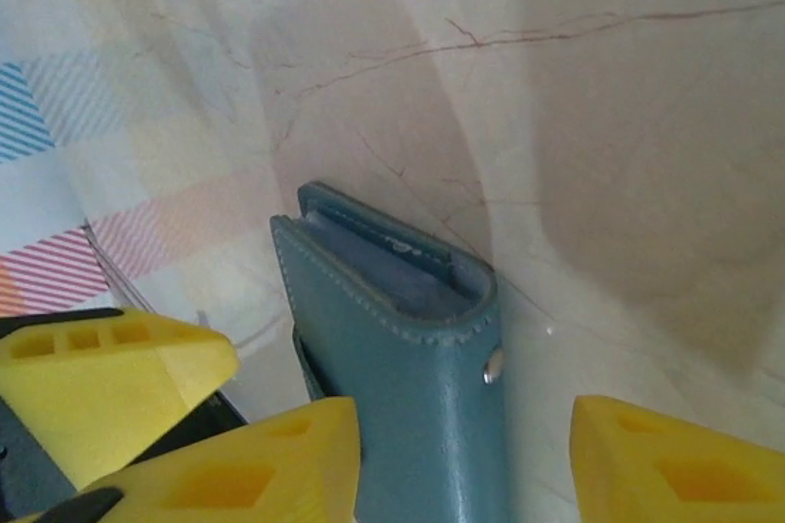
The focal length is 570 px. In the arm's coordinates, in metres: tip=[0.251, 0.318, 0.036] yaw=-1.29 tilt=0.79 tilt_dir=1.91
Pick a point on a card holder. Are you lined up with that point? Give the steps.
Card holder: pixel (395, 310)
Where the gripper would land if lowered straight down: (554, 351)
Gap right in the picture ≈ -0.023 m
Gap up in the picture ≈ 0.009 m
Picture right, in the arm's axes = (cos(yaw), sin(yaw)) = (cos(-1.29), sin(-1.29)) = (0.277, -0.961)
Picture up, in the arm's axes = (-sin(yaw), cos(yaw)) = (0.961, 0.277)
Move = gap right × picture right + gap up × picture up = -0.023 × (0.277, -0.961) + 0.009 × (0.961, 0.277) = (0.002, 0.025) m
Goal = tip + move = (0.251, 0.318) + (0.002, 0.025) = (0.253, 0.343) m
Length of the move = √(0.002² + 0.025²) = 0.025 m
Lined up (within 0.02 m)? 0.025 ≥ 0.02, so no
